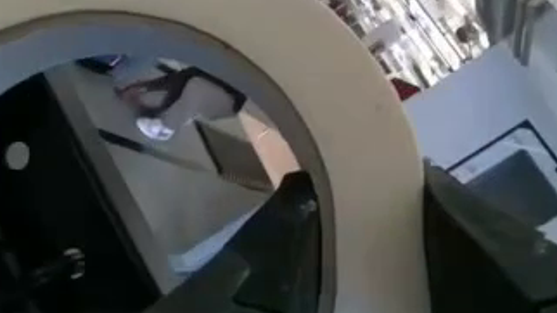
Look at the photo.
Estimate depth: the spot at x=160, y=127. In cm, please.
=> approximately 333.2 cm
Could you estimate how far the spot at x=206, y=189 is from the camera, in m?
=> approximately 3.490 m
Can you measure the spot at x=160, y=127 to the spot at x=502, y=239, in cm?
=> approximately 334.2 cm
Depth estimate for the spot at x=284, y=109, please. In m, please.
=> approximately 0.100 m
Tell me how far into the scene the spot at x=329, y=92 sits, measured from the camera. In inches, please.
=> approximately 3.8 in
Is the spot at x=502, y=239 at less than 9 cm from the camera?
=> yep
